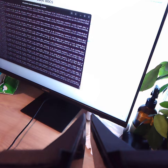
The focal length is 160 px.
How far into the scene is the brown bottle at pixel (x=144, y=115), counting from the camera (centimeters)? 49.2
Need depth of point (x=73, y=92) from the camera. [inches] 18.9
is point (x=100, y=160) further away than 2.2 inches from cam yes
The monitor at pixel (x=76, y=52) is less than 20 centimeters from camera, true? no
